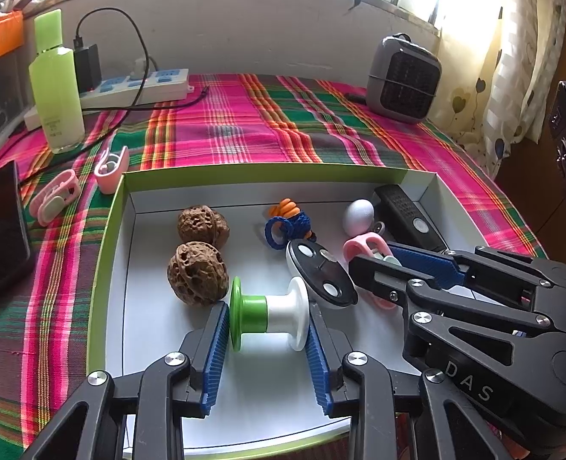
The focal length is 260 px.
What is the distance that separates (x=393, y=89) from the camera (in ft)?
1.084

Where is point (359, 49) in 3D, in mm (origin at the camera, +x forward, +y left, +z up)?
(475, -179, 409)

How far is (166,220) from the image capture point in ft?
0.518

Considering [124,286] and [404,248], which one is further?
[404,248]

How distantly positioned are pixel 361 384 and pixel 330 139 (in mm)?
242

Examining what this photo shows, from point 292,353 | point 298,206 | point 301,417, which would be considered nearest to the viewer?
point 301,417

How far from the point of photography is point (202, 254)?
0.115 meters

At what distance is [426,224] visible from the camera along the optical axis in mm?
170

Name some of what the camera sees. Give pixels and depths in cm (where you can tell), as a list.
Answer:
- heater [403, 78]: 31.6 cm
- green-and-white spool [269, 315]: 10.3 cm
- power strip [132, 87]: 26.0 cm
- green bottle [56, 93]
- blue-and-orange knitted toy [290, 221]: 15.3 cm
- clip [367, 246]: 14.6 cm

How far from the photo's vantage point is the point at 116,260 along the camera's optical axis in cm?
11.5

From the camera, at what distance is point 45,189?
138mm

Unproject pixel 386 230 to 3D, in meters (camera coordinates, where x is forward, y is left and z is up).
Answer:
(0.187, -0.078, 0.000)

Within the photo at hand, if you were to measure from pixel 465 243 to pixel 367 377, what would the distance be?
6.46 inches

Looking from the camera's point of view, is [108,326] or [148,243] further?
[148,243]

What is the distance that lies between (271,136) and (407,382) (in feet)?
0.752

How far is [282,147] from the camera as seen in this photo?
23.9 centimetres

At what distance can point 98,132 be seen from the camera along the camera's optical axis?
22.7cm

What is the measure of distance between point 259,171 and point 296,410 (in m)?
0.135
